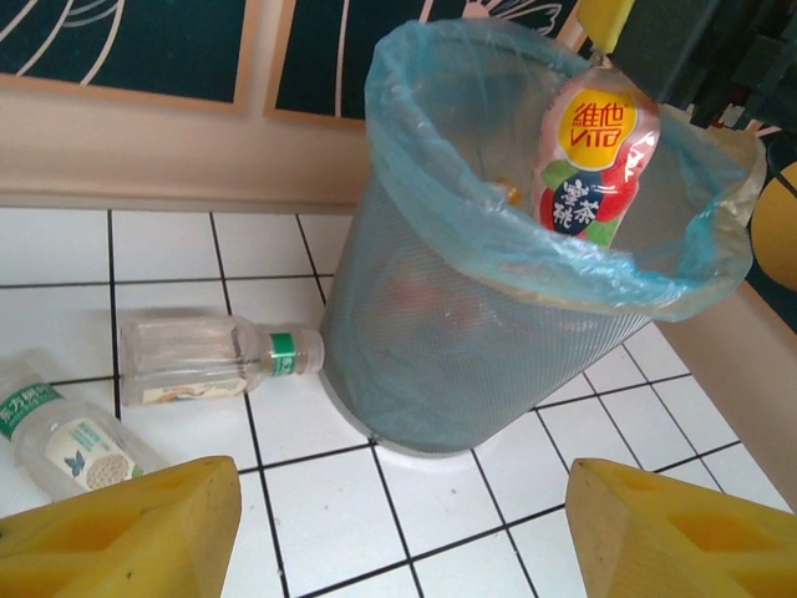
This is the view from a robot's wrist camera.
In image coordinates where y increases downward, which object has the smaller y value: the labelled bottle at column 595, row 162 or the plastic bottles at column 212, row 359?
The labelled bottle.
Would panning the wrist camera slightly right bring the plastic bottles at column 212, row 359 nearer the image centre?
No.
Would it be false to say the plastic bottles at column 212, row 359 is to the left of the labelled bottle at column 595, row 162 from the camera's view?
No.
